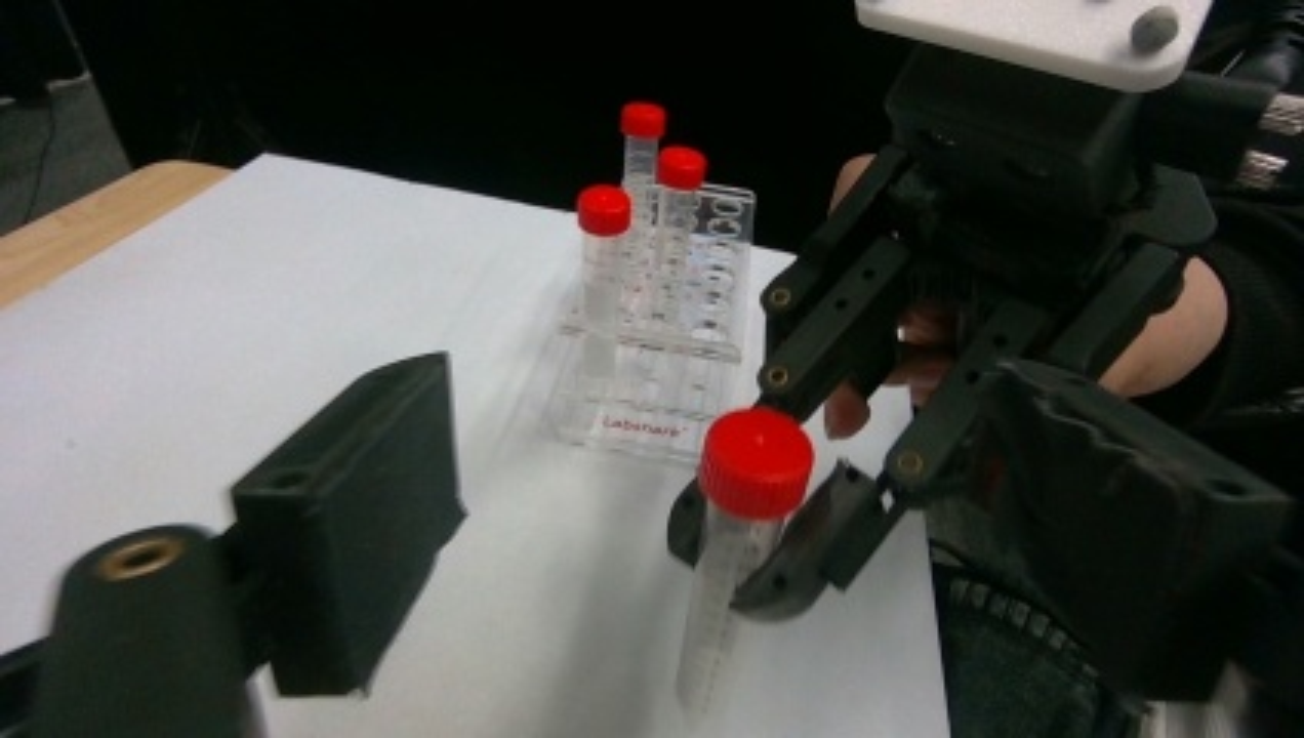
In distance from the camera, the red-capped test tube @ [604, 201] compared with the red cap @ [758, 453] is farther.
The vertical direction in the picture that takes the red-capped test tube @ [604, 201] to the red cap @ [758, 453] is down.
